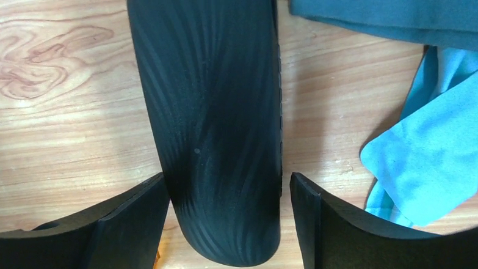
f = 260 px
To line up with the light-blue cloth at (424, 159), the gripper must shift right.
